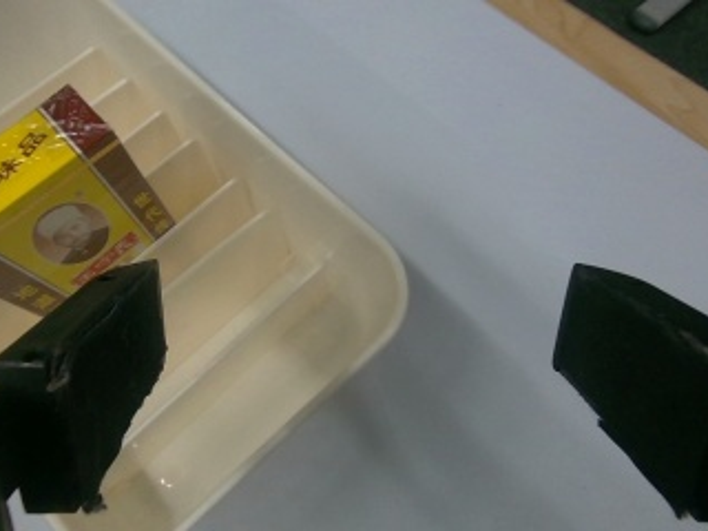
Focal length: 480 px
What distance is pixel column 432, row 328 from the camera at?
roughly 24.3 cm

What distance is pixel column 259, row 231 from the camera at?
roughly 19.5 cm

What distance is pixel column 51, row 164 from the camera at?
roughly 12.2 cm

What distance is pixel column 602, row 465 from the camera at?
roughly 22.6 cm

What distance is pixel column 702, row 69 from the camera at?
roughly 112.2 cm

